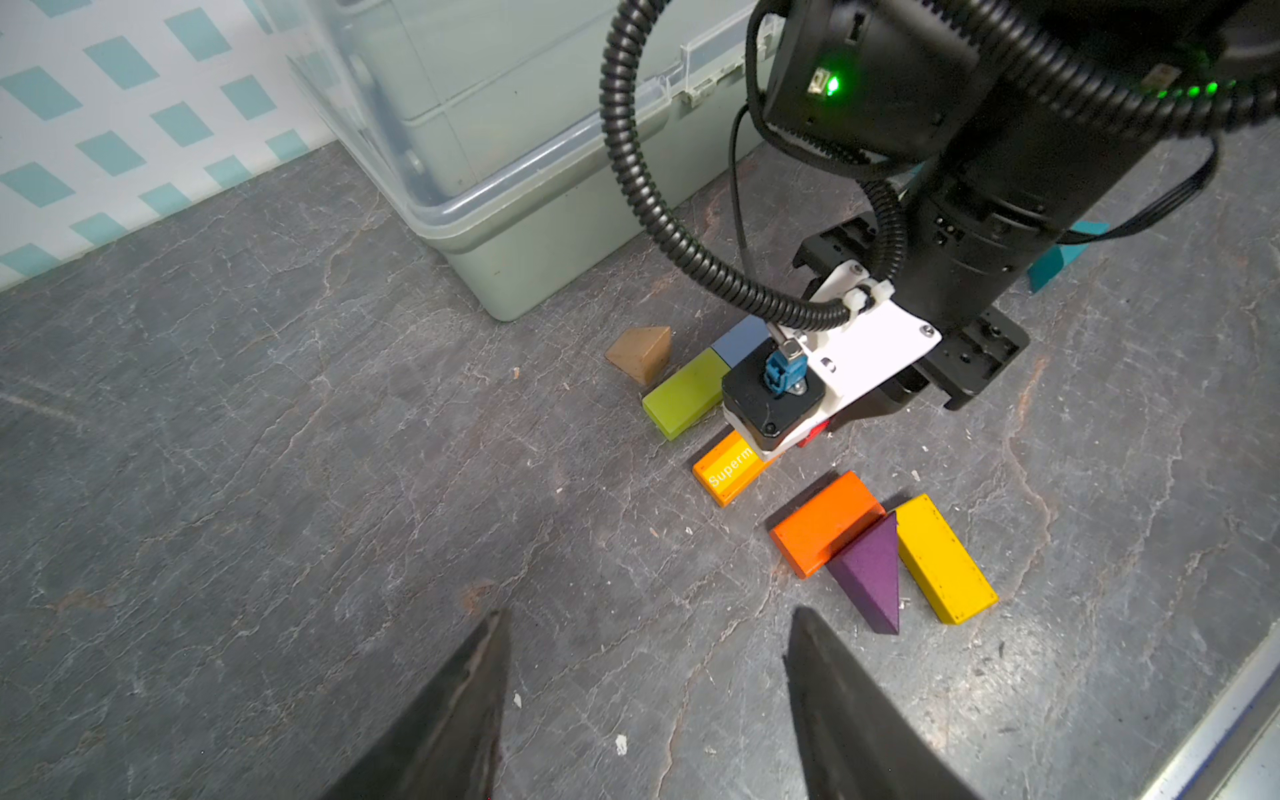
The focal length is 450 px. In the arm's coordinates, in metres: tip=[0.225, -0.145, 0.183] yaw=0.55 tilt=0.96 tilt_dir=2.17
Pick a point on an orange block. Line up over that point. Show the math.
Orange block: at (825, 523)
Going straight down, the gripper lands at: (669, 640)
Gap right in the image ≈ 0.091 m
Gap up in the image ≈ 0.055 m
Image right, in the arm's axes = (cos(yaw), sin(yaw)) = (cos(0.55), sin(0.55)) = (0.853, 0.523)
Image up, in the arm's axes = (-sin(yaw), cos(yaw)) = (-0.523, 0.853)
Move = gap right · image right + gap up · image up = 0.091 · (0.853, 0.523) + 0.055 · (-0.523, 0.853) = (0.049, 0.095) m
Target = tip + move = (0.225, -0.145) + (0.049, 0.095) = (0.274, -0.050) m
Length of the move = √(0.049² + 0.095²) = 0.107 m
Lined up before moving (within 0.02 m)? 0.107 ≥ 0.02, so no
